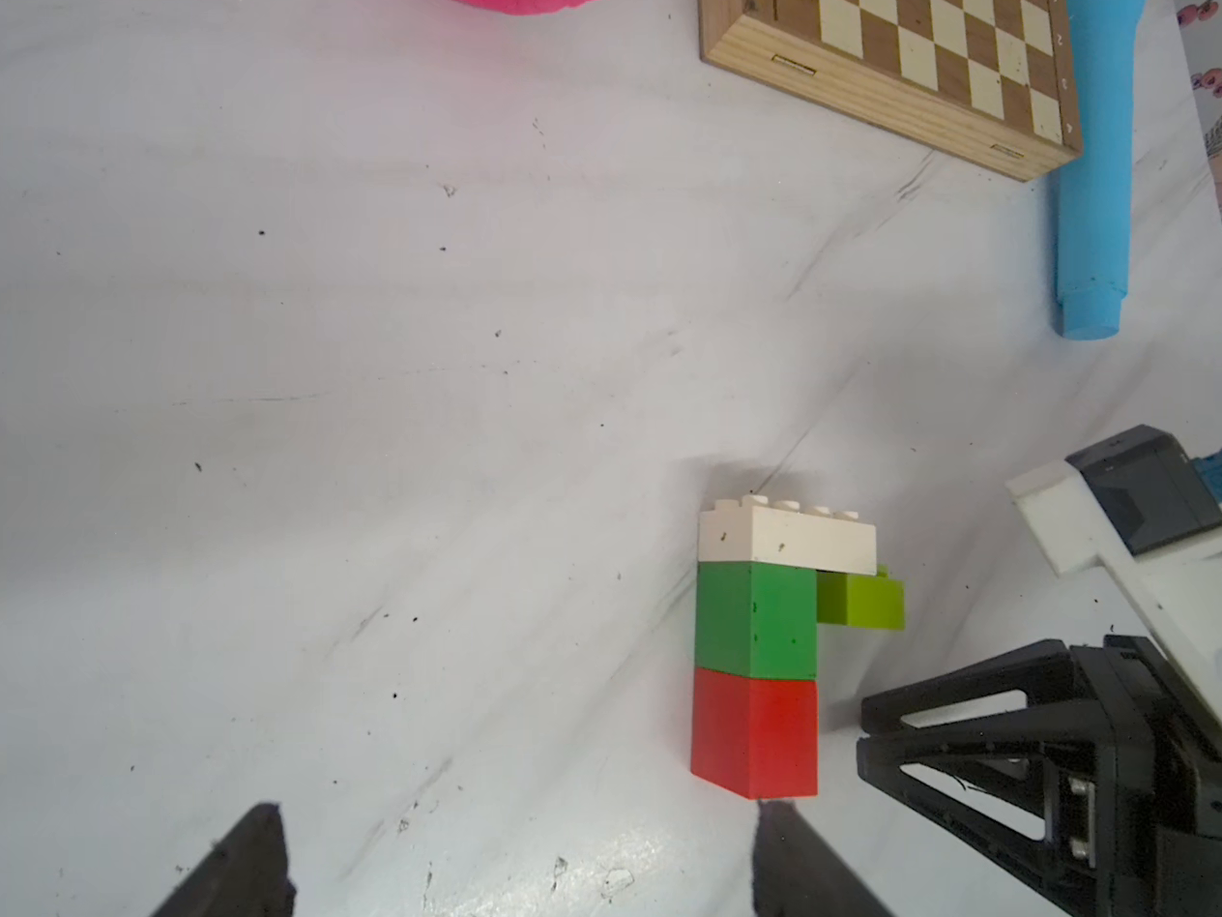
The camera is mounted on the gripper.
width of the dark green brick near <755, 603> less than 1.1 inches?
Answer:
no
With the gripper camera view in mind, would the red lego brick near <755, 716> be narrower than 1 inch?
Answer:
no
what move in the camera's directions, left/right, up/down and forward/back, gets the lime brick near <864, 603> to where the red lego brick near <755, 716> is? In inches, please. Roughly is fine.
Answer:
left: 2; down: 1; back: 1
